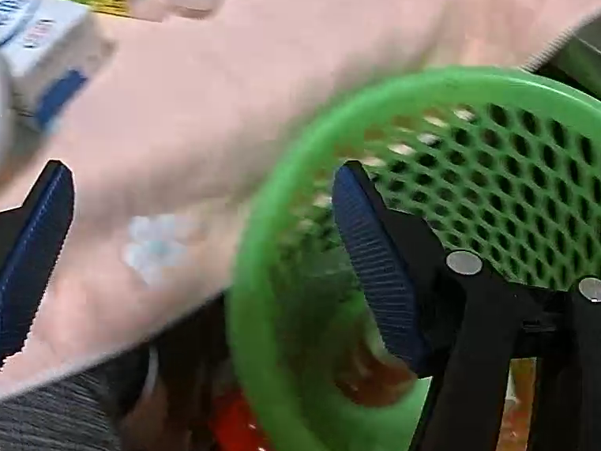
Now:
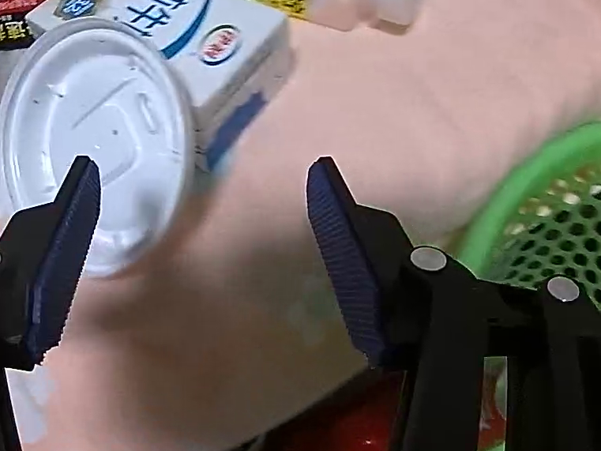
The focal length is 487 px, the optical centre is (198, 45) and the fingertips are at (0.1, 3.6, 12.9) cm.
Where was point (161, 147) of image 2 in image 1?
out of view
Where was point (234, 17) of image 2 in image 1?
[53, 14]
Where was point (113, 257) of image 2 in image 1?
out of view
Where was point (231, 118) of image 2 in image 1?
[53, 89]
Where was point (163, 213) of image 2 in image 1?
out of view
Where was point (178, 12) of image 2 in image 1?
[13, 15]
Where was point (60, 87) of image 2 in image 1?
out of view
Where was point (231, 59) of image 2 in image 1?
[45, 43]
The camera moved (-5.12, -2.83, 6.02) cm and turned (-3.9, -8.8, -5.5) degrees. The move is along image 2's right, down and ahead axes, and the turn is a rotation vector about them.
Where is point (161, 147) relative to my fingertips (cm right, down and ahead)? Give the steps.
Match in image 1: out of view, so can't triangulate
Estimated depth ≈ 16.5 cm
Right of the camera = (x - centre x) × depth / focal length = (161 - 198) × 16.5 / 487 = -1.3 cm
Down from the camera = (y - centre y) × depth / focal length = (147 - 45) × 16.5 / 487 = 3.5 cm
Offset = (right, down, depth) - fingertips = (-1.3, 3.5, 16.5) - (0.1, 3.6, 12.9) = (-1.4, -0.1, 3.6) cm
Is that point where the fingertips would close? no
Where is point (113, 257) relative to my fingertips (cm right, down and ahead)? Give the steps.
Match in image 1: out of view, so can't triangulate
Estimated depth ≈ 15.8 cm
Right of the camera ≈ -3.0 cm
Down from the camera ≈ 7.5 cm
Offset = (right, down, depth) - fingertips = (-3.0, 7.5, 15.8) - (0.1, 3.6, 12.9) = (-3.1, 3.9, 2.9) cm
Is that point where the fingertips would close? no
